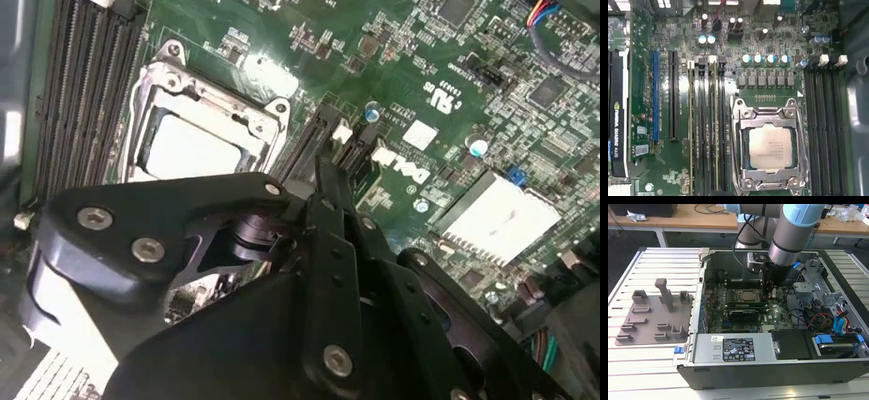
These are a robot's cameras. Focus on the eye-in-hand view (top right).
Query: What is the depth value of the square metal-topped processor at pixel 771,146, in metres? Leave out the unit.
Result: 0.199
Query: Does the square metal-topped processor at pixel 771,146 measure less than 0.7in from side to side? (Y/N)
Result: N
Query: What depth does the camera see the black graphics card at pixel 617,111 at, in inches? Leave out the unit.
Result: 5.2
